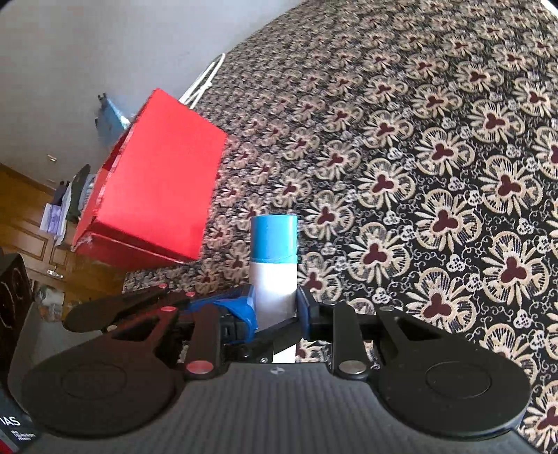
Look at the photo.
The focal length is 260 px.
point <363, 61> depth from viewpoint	22.7cm
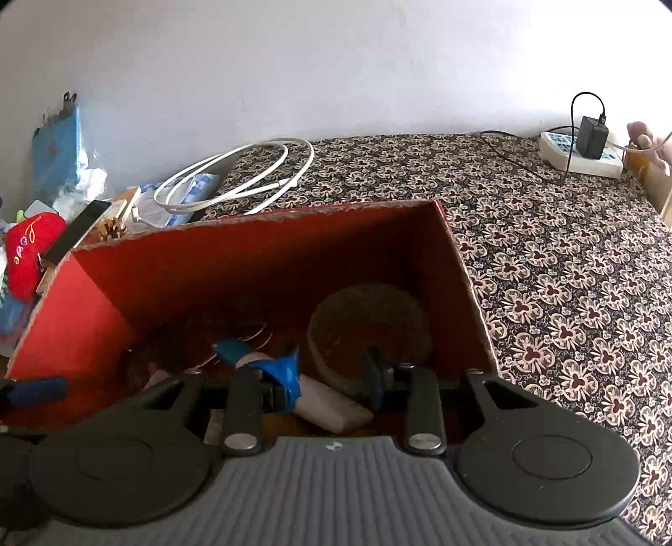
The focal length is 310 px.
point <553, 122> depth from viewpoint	45.9cm
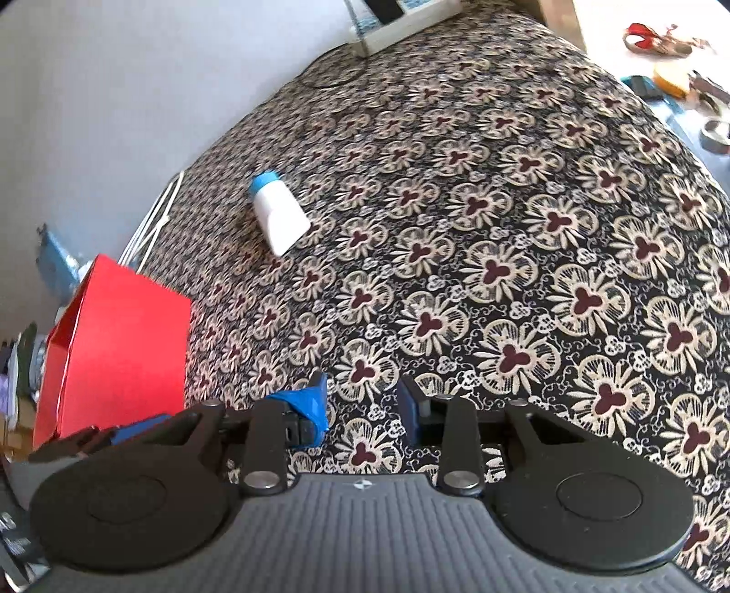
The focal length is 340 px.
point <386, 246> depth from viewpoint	23.4cm
